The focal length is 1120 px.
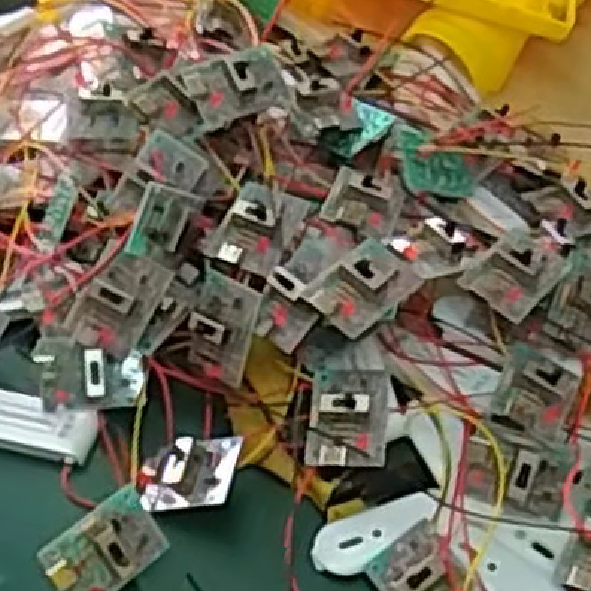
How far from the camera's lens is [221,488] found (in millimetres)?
365

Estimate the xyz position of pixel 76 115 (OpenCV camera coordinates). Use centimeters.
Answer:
(-8.3, -6.9, 43.9)

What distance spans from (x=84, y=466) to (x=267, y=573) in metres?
0.077

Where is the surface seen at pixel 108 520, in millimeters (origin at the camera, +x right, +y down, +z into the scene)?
(-58, 70, 355)

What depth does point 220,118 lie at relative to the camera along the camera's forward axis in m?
0.410

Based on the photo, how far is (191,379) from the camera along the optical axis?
40.0cm

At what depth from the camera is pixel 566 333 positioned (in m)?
0.383

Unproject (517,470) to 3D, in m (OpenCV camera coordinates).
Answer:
(0.071, 0.056, 0.354)

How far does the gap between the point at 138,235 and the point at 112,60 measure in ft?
0.326

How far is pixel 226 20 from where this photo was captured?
0.472 meters

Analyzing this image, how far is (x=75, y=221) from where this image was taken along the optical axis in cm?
41.9

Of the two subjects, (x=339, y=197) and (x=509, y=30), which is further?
(x=509, y=30)

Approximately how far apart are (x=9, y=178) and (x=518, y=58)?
239 mm

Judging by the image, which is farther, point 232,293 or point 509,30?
point 509,30

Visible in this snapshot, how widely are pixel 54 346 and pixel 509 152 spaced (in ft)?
0.610

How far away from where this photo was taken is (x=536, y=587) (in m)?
0.347

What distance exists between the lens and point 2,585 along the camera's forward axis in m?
0.367

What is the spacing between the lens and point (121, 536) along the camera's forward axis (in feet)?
1.168

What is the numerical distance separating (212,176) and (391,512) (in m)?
0.145
